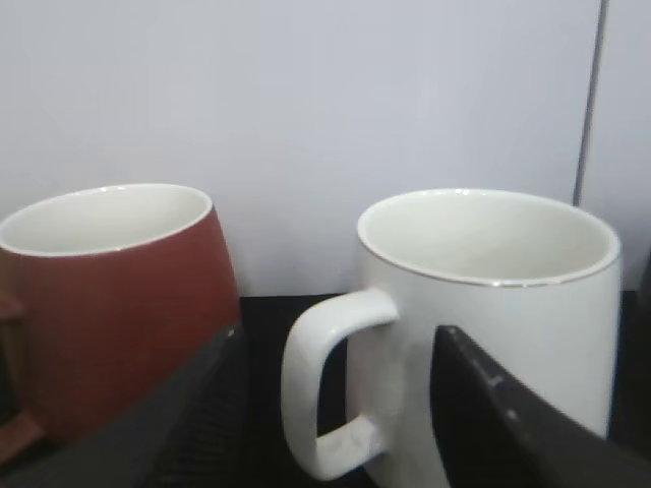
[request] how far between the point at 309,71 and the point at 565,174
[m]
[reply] 0.196 m
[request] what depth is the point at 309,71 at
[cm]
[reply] 34.2 cm
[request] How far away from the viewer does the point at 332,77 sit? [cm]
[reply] 34.2 cm
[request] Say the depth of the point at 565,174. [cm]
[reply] 36.1 cm
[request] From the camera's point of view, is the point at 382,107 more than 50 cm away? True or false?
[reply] False
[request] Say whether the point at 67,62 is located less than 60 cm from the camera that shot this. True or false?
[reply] True
